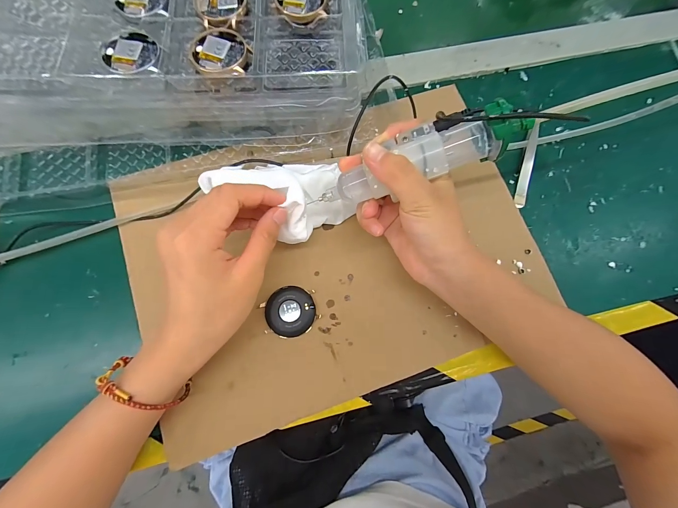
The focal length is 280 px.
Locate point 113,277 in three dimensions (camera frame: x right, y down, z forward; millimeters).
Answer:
(-205, 22, 259)

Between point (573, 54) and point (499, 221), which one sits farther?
point (573, 54)

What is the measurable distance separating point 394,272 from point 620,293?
222mm

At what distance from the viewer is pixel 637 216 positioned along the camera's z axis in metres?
0.296

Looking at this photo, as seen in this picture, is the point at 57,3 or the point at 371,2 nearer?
the point at 57,3

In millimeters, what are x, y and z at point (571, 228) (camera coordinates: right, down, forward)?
(236, -26, 289)

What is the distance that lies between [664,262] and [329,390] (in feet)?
1.138

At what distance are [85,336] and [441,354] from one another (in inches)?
12.40

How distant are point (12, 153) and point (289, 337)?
1.068 ft

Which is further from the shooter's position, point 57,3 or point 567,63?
point 567,63

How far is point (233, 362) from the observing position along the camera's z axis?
243mm

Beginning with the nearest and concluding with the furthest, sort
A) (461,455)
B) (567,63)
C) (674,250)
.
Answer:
(674,250) < (567,63) < (461,455)

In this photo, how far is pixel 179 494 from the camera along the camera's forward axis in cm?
85.5

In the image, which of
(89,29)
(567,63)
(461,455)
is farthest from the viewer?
(461,455)

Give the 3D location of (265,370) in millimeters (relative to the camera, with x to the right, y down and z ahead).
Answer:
(-63, 100, 244)

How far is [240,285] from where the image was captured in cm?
18.6

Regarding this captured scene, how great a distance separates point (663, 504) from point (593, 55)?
43.2 centimetres

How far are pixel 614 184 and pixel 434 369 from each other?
0.276m

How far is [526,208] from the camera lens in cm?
29.2

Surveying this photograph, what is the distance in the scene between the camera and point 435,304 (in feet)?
0.862

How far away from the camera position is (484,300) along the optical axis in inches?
8.39

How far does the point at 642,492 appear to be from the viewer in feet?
0.643

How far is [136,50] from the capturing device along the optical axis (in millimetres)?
227
